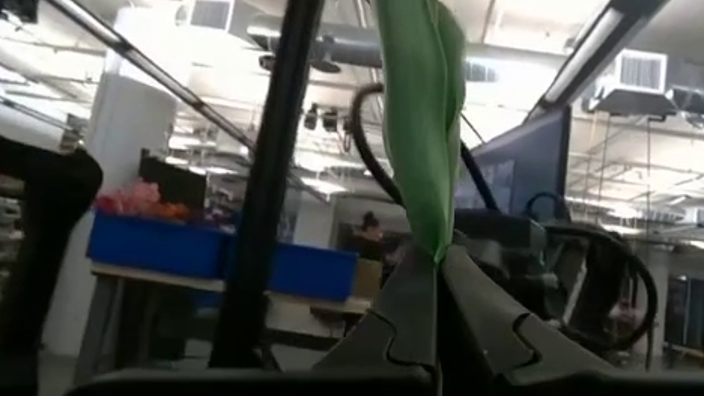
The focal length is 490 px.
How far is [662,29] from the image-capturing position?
9.660 ft

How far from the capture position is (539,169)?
0.89 meters

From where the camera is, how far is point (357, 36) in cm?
300.2

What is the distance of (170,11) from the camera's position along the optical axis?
3590mm

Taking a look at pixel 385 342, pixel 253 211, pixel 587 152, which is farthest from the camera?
pixel 587 152

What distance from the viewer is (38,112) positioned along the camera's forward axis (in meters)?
4.44

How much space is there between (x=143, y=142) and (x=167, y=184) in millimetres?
674

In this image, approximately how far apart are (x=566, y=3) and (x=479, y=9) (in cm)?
55.6

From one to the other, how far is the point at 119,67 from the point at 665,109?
4006 mm

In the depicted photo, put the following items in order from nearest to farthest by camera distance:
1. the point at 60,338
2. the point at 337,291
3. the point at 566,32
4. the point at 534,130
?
the point at 534,130, the point at 337,291, the point at 566,32, the point at 60,338

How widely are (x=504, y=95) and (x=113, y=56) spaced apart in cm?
291.0

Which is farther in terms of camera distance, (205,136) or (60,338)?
(205,136)

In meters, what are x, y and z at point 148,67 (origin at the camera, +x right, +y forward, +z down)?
(-1.539, 3.791, -0.996)

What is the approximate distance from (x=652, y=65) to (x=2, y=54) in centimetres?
506.1

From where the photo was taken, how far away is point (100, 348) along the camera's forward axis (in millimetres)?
2199

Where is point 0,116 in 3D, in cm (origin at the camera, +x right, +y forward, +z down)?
(-295.7, 429.7, -68.9)

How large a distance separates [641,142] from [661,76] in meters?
1.26

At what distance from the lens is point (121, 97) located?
3.74 meters

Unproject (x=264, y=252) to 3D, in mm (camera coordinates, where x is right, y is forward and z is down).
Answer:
(-91, 522, 57)

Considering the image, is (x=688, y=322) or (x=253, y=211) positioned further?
(x=688, y=322)

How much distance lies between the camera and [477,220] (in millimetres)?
249

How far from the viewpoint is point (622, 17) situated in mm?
2241

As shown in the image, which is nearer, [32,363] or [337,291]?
[32,363]
